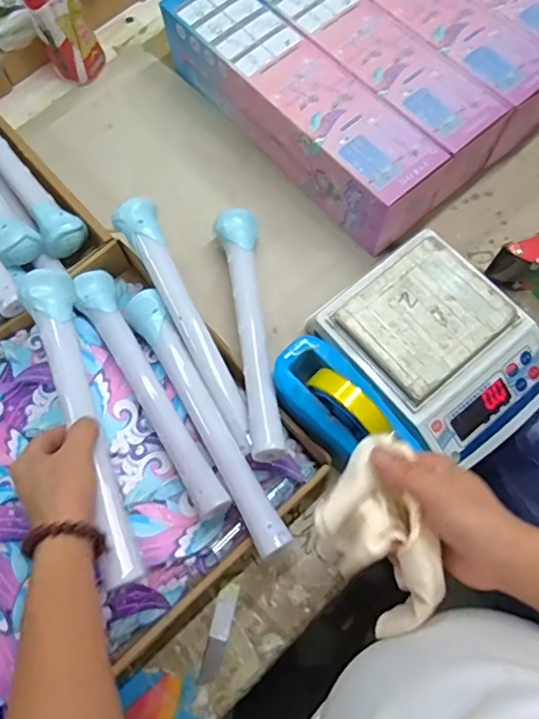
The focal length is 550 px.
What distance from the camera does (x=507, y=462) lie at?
0.673 metres

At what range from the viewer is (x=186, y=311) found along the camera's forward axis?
1.943ft

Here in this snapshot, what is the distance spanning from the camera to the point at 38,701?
33.1 centimetres

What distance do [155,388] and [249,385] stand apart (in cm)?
10.2

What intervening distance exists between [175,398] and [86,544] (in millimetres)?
194

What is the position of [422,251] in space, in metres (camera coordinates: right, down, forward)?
(0.166, -0.118, 0.600)

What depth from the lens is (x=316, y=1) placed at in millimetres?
669

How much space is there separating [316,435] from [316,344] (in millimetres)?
90

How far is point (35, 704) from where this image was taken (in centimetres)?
33.0

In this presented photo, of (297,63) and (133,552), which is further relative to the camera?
(297,63)

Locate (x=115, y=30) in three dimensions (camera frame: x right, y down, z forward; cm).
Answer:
(-23.6, -50.5, 81.4)

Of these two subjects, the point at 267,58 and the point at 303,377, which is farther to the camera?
the point at 267,58

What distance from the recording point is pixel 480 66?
628 mm

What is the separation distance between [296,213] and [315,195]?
32 millimetres

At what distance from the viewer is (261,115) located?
0.667 m

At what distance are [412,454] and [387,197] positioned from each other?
29.0 centimetres

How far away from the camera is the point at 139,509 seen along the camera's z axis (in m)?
0.556

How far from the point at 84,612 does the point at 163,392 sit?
0.239 m

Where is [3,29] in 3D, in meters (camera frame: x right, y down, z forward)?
(-0.360, -0.447, 0.713)

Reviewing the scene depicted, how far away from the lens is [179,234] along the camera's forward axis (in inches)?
28.18

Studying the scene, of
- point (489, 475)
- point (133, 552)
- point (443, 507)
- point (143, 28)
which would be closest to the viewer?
point (443, 507)

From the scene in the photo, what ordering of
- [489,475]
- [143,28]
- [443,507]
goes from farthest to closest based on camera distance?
[143,28], [489,475], [443,507]

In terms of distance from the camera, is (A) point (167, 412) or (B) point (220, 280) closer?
(A) point (167, 412)
